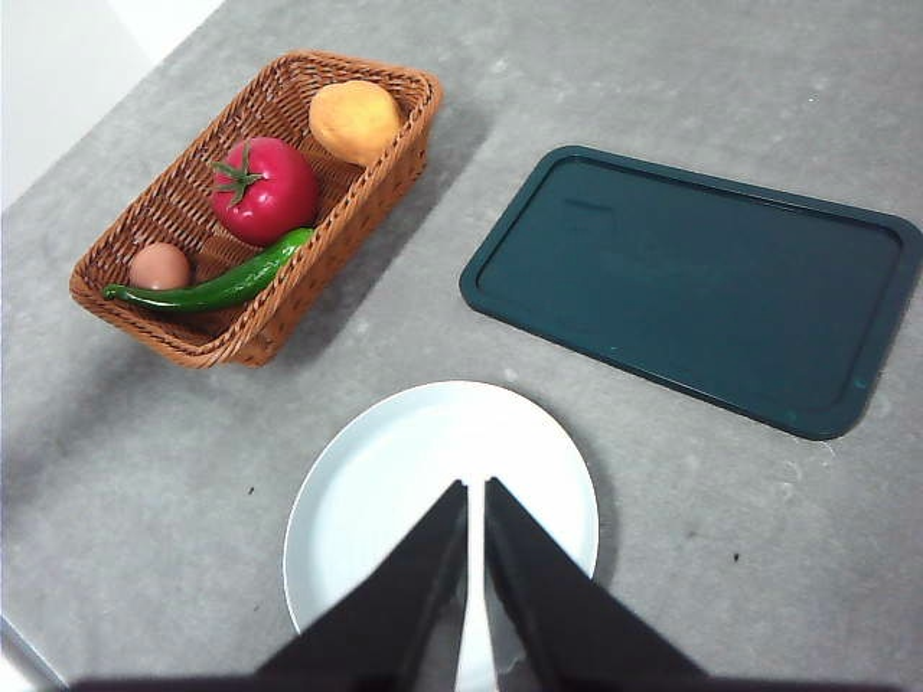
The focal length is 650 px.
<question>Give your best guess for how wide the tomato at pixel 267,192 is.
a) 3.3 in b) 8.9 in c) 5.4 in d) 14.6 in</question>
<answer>a</answer>
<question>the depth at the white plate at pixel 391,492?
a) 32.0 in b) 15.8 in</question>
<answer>b</answer>
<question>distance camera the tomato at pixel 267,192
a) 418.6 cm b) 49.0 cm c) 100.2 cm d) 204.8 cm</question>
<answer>b</answer>
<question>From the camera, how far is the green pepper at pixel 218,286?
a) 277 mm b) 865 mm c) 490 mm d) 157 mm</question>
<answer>c</answer>
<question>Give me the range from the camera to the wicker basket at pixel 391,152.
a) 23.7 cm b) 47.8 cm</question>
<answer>b</answer>
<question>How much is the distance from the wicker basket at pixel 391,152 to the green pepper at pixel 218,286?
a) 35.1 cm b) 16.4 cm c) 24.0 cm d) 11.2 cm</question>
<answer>b</answer>
